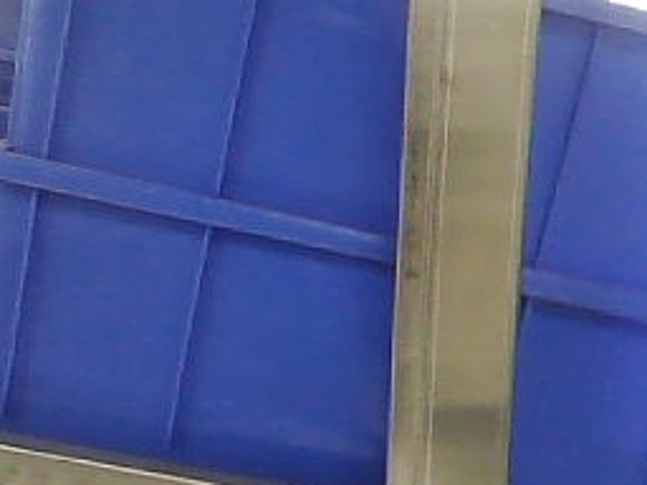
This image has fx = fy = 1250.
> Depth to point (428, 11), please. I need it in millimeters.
620 millimeters from the camera.
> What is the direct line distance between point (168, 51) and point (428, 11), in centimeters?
Best guess: 17.6 centimeters.
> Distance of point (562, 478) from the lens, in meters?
I'd estimate 0.744 meters.
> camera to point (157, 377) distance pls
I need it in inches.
Somewhere near 29.8 inches.
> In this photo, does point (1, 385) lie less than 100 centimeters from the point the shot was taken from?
yes
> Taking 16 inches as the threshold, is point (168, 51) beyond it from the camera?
yes
